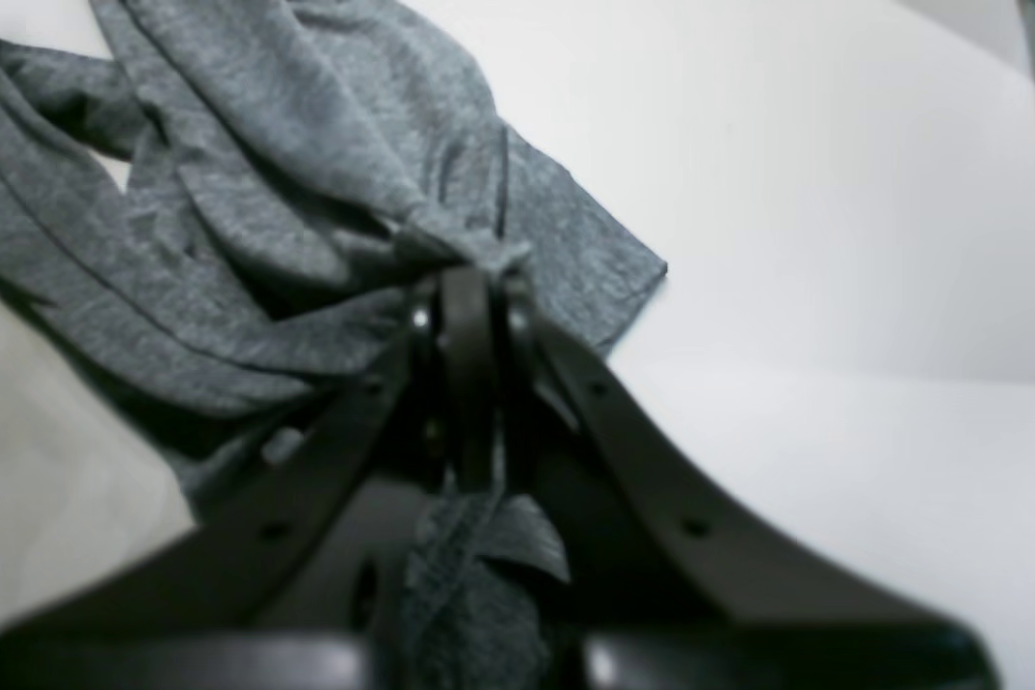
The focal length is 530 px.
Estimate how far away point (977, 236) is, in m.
0.290
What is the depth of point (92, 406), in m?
0.188
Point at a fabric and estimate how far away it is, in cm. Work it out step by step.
Location: (268, 83)
Endpoints: (91, 382), (458, 47)
Span in the image = √((458 - 91)² + (382 - 47)²) = 497 px
Real span ≈ 20.2 cm
Distance from the camera = focal length × real span / span in the image = 530 × 20.2 / 497 = 21.5 cm
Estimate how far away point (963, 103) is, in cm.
33.1
